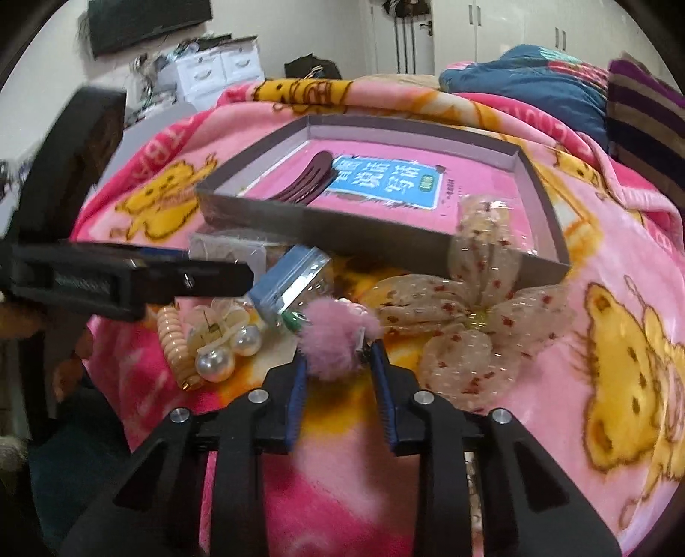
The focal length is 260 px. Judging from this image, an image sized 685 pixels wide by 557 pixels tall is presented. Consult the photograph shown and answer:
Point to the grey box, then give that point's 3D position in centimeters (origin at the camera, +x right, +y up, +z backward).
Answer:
[385,231], at (2.6, 3.0, -15.1)

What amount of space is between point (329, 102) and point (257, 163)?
0.253 meters

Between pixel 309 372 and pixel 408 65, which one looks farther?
pixel 408 65

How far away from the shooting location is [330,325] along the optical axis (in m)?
0.114

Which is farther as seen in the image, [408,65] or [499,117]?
[408,65]

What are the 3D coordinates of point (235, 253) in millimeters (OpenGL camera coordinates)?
(-67, 18, -155)

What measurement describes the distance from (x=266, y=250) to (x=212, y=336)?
0.195 feet

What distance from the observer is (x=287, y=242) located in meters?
0.185

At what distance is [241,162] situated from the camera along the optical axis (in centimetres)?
25.2

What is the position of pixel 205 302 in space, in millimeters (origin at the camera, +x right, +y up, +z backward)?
(-95, -13, -166)

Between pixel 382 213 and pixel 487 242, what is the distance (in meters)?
0.109

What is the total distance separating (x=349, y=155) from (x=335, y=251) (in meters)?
0.171

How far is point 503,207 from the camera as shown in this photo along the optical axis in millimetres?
179

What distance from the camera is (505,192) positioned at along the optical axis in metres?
0.231

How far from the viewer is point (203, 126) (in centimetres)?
36.9

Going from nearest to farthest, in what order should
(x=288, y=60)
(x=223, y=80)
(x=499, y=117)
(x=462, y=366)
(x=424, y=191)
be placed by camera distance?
(x=462, y=366) < (x=424, y=191) < (x=499, y=117) < (x=223, y=80) < (x=288, y=60)

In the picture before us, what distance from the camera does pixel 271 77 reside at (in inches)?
61.84

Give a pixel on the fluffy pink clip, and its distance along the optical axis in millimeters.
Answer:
[334,342], 112 millimeters

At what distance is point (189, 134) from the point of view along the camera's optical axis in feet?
1.184
